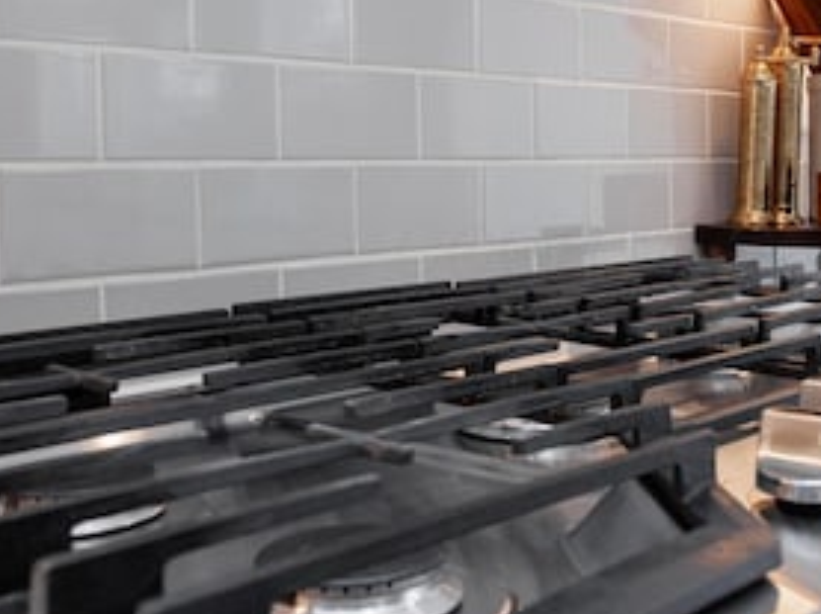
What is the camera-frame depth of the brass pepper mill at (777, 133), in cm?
158.9
